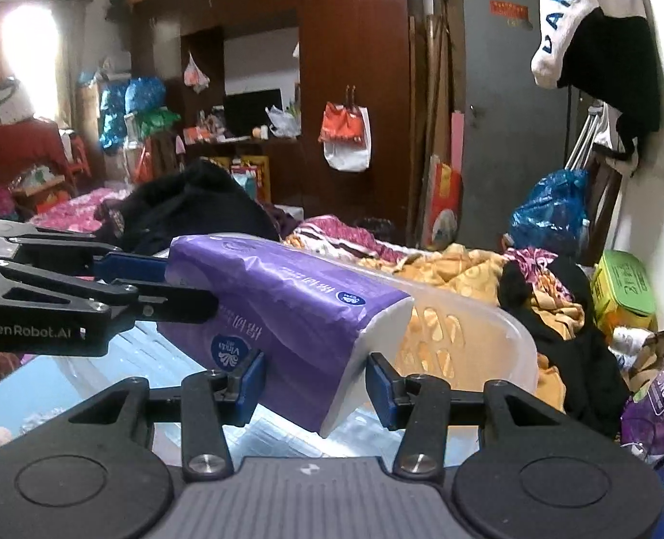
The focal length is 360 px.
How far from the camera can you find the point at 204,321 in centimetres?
16.2

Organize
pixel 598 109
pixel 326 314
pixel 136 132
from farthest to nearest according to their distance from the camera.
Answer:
pixel 136 132 > pixel 598 109 > pixel 326 314

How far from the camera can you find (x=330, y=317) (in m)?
0.131

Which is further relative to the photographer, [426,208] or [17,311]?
[426,208]

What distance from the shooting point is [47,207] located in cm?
205.4

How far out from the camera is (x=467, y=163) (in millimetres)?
2341

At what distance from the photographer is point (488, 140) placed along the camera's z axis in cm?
222.2

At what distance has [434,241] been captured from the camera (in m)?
2.468

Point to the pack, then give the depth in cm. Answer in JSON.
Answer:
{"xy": [286, 318], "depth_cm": 13.9}

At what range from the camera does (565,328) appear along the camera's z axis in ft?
2.576

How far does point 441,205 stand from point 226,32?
2.343 m

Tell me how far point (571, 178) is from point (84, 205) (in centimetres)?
251.4

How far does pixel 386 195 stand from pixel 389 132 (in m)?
0.431

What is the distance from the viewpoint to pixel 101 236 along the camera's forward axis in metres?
1.129

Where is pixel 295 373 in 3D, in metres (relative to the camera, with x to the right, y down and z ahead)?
(-0.014, 0.041, 0.136)

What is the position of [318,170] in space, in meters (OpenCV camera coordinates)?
(-0.097, -0.708, 2.503)

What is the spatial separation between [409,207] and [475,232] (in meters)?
0.572

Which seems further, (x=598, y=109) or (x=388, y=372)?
(x=598, y=109)
